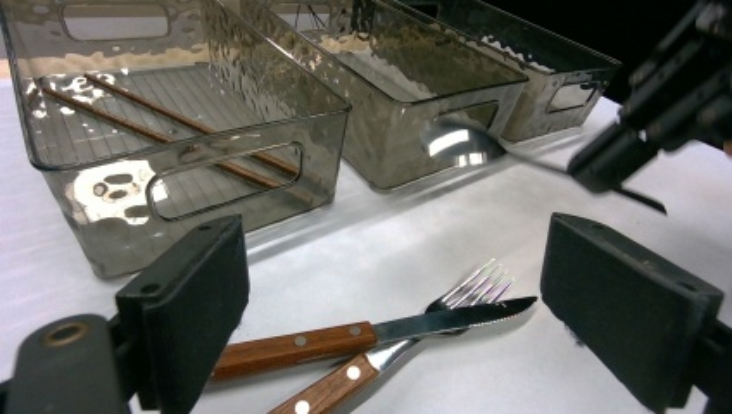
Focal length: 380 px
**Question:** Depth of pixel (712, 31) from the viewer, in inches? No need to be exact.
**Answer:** Estimated at 7 in.

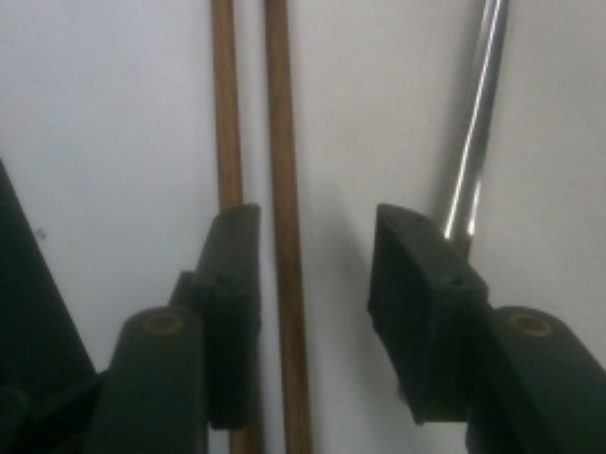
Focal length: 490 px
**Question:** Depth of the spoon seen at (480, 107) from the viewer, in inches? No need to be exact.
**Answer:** Estimated at 5 in.

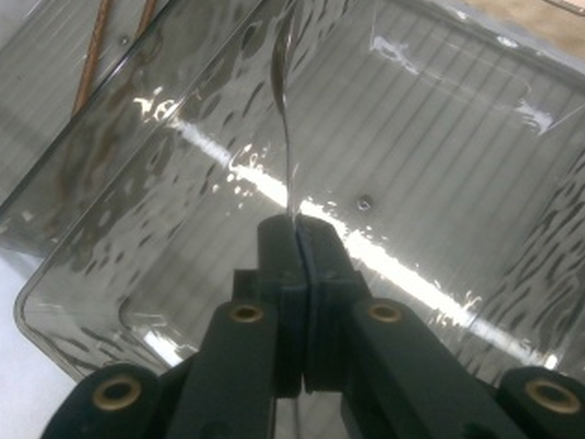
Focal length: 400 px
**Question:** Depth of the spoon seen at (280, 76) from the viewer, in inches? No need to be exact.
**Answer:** Estimated at 9 in.

